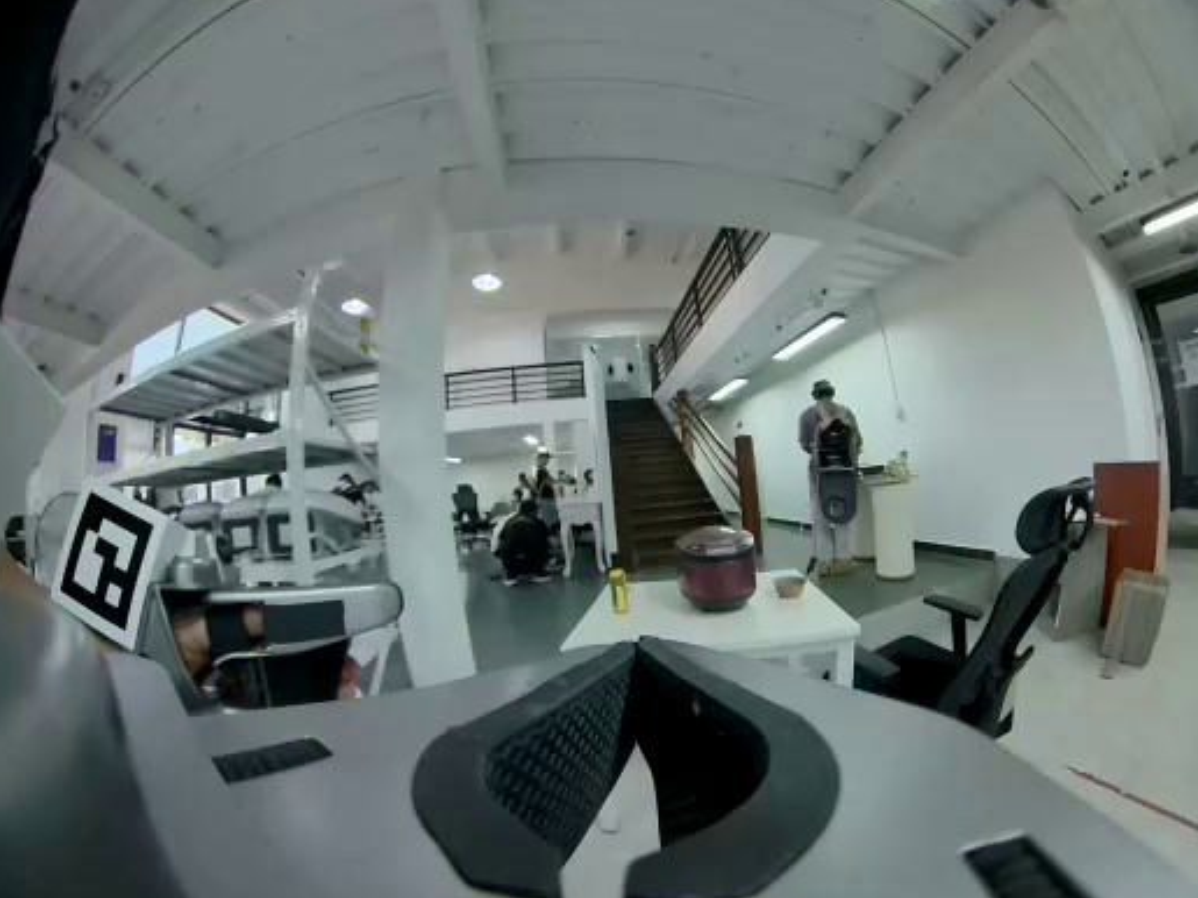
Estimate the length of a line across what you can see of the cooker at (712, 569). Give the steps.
Actual span ≈ 23.1 cm
Edges: (678, 569), (754, 569)
Span in the image = 754 − 678 = 76 px
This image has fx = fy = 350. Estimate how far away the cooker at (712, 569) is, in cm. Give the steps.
Depth = focal length × actual span / span in the image = 350 × 23.1 / 76 = 106.4 cm
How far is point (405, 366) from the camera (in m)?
1.32
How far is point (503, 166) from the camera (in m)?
1.32
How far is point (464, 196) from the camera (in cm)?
139.7
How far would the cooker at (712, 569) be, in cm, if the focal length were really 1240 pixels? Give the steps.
Depth = focal length × actual span / span in the image = 1240 × 23.1 / 76 = 376.9 cm
